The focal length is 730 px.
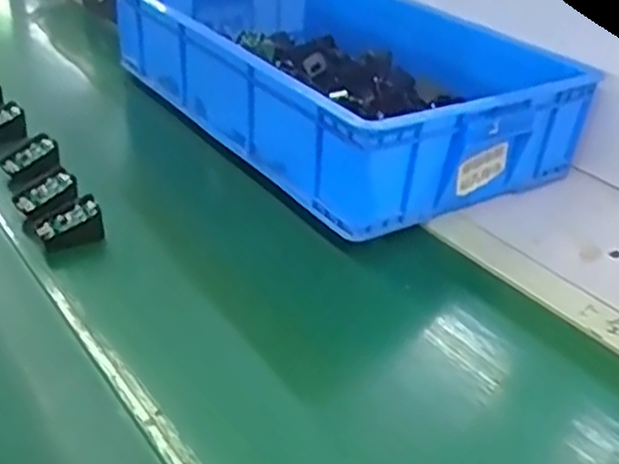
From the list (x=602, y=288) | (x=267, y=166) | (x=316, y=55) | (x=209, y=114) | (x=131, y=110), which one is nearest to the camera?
(x=602, y=288)

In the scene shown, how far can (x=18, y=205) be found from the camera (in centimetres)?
81.9

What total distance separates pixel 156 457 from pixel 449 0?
143.4cm

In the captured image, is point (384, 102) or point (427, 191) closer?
point (427, 191)

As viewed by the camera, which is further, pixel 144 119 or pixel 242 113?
pixel 144 119

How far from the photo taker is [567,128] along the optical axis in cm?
94.2

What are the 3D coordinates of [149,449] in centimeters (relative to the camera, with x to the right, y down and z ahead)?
(-12.4, 16.8, 56.5)

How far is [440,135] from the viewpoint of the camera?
790mm

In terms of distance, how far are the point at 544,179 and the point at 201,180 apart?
0.46 meters

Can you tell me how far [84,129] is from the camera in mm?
1064

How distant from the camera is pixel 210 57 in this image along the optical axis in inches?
38.16

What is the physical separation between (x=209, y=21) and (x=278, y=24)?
0.14 meters

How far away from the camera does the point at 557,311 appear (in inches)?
28.74

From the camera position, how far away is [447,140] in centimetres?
80.0

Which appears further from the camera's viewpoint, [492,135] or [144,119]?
[144,119]

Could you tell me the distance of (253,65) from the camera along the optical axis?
868mm

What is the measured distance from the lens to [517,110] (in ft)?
2.78

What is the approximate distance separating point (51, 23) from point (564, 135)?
1546 mm

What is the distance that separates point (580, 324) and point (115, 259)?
19.25 inches

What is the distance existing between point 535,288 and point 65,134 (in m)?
0.65

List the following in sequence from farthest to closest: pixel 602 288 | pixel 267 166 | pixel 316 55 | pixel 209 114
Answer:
pixel 316 55
pixel 209 114
pixel 267 166
pixel 602 288

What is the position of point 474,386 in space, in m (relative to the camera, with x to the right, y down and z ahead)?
(0.144, 0.135, 0.639)

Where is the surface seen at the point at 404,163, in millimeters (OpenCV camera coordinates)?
(102, -74, 778)
